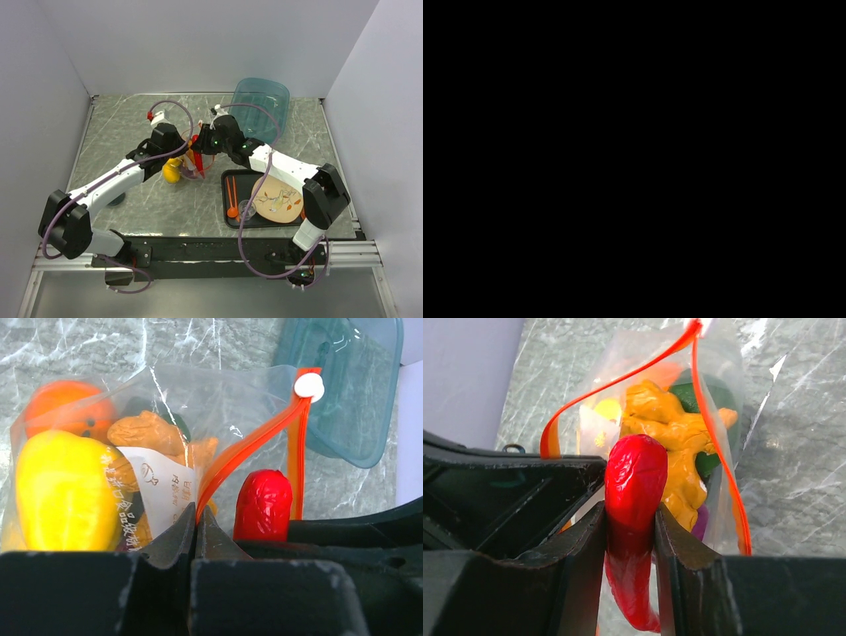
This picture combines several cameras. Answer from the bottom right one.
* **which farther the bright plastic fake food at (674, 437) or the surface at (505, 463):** the bright plastic fake food at (674, 437)
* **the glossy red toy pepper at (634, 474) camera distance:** 114 millimetres
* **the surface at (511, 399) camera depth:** 542 millimetres
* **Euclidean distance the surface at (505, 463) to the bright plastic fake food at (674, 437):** 109 millimetres
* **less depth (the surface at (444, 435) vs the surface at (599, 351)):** the surface at (599, 351)
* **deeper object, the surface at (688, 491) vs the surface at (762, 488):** the surface at (762, 488)
